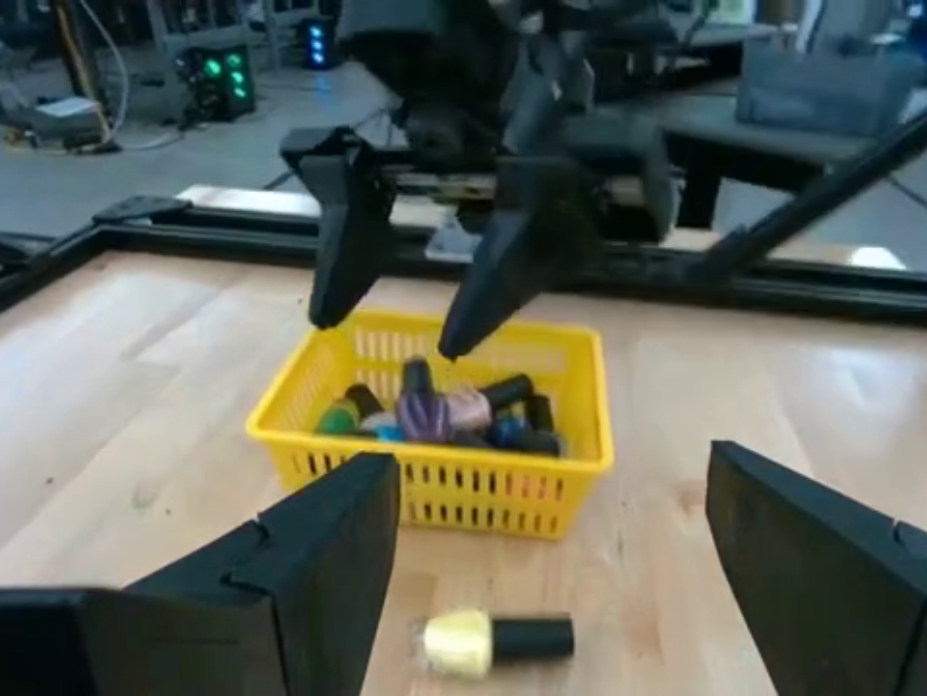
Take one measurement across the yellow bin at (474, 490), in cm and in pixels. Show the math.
Actual size ≈ 15.2 cm
Edges: (262, 400), (611, 438)
Size in the image = √((611 − 262)² + (438 − 400)²) = 351 px
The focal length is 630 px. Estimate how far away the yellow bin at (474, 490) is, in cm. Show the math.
Depth = focal length × actual size ÷ size in the image = 630 × 15.2 ÷ 351 = 27.3 cm
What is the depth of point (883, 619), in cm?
6.4
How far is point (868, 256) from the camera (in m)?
0.579
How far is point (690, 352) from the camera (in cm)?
43.2
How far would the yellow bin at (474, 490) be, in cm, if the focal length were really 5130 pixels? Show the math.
Depth = focal length × actual size ÷ size in the image = 5130 × 15.2 ÷ 351 = 222.2 cm
